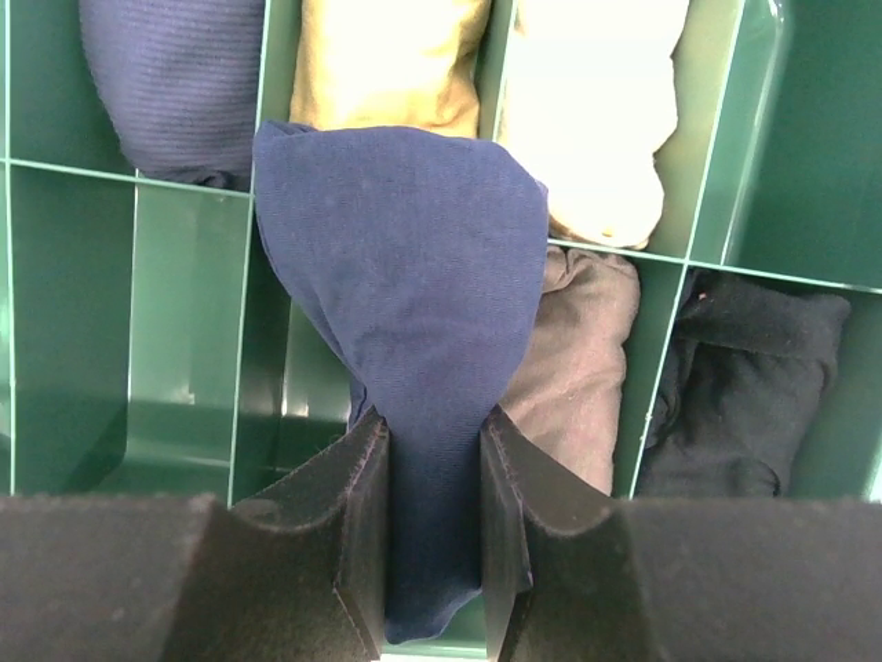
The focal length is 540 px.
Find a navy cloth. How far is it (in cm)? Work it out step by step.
Position in the image: (172, 62)
Edge pixels: (98, 95), (257, 95)
Span in pixels = 257 - 98 = 159 px
Physical span ≈ 4.2 cm
Depth = focal length · physical span / span in pixels = 540 · 4.2 / 159 = 14.3 cm
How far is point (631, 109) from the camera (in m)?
0.155
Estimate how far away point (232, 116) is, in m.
0.145
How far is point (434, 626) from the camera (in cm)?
12.6
